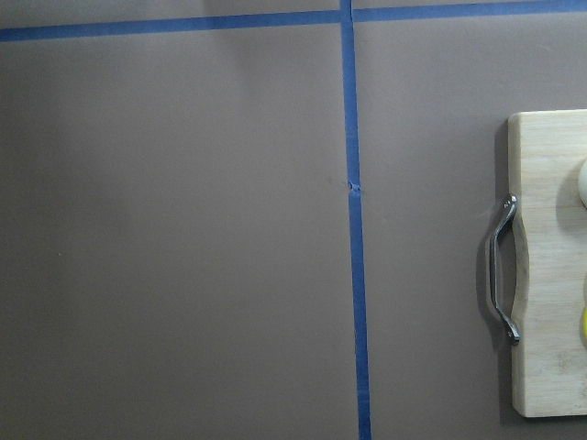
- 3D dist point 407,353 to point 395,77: 22 centimeters
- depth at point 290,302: 34 centimeters
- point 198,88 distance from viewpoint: 33 centimeters
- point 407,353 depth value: 34 centimeters
